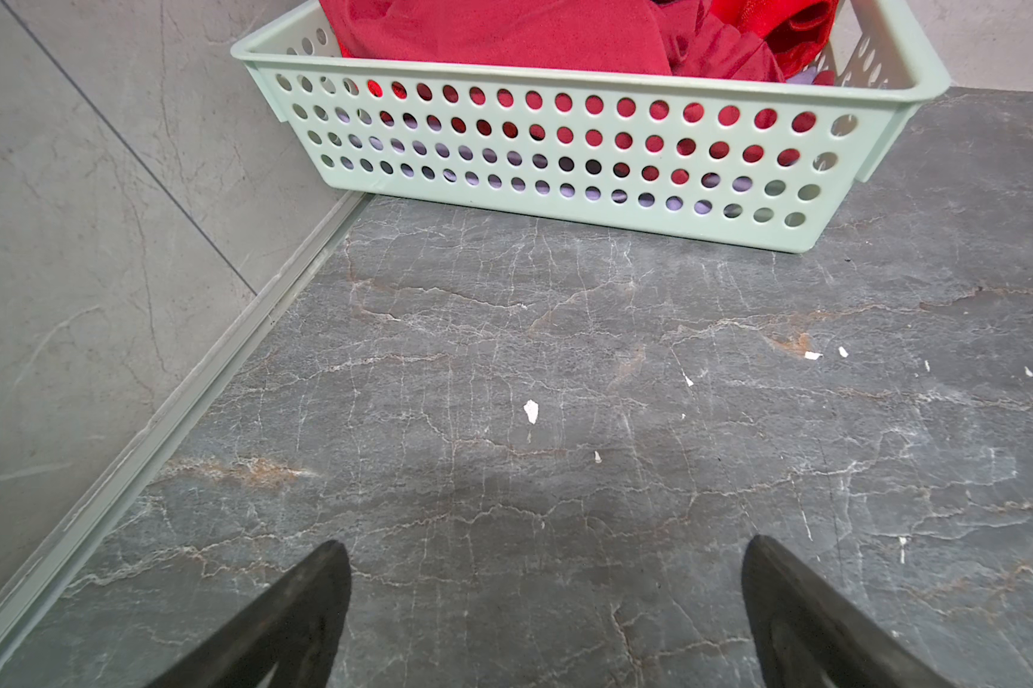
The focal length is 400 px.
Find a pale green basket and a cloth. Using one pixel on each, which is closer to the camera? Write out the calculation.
Pale green basket: pixel (413, 145), depth ≈ 23.5 cm
Cloth: pixel (609, 36), depth ≈ 19.0 cm
Compare the depths: 19.0 < 23.5
Closer: cloth
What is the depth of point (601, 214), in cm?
23.2
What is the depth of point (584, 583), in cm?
14.0
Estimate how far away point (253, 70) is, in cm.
22.9
